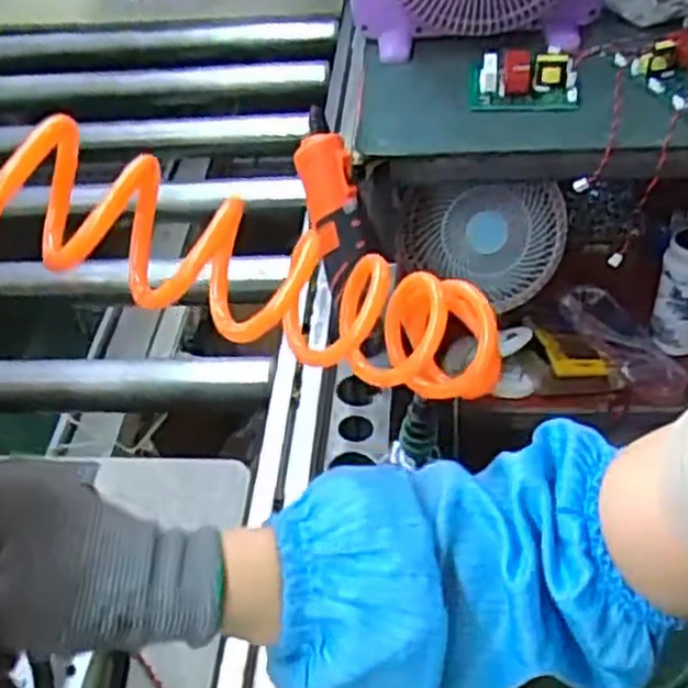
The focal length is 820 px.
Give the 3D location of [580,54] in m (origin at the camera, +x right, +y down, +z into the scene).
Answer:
(0.269, -0.328, 0.944)

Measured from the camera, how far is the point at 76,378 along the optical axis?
725 millimetres

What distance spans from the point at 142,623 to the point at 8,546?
57 millimetres

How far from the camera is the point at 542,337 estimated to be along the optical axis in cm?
110.6

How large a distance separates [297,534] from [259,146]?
768mm

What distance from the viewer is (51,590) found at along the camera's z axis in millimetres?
294

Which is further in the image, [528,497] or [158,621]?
[528,497]

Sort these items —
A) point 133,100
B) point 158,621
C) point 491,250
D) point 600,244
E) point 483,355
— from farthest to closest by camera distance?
point 600,244
point 133,100
point 491,250
point 483,355
point 158,621

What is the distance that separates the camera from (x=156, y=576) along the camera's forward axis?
318 millimetres

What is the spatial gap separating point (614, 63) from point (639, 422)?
0.479m

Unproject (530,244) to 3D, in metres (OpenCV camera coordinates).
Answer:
(0.229, -0.121, 1.012)

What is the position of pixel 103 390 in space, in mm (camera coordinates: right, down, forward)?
(-212, 42, 723)

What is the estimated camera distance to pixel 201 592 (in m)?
0.322

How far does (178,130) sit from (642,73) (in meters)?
0.542

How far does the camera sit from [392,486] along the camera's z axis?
358mm

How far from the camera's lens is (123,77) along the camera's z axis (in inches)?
43.10

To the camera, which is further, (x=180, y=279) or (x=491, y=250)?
(x=491, y=250)

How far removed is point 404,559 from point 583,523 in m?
0.081

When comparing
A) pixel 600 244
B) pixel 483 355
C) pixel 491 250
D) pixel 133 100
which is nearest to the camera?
pixel 483 355

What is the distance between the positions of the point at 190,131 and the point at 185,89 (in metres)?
0.124

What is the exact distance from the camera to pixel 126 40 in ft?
3.910

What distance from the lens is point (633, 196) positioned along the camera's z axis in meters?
0.886

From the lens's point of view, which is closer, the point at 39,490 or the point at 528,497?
the point at 39,490
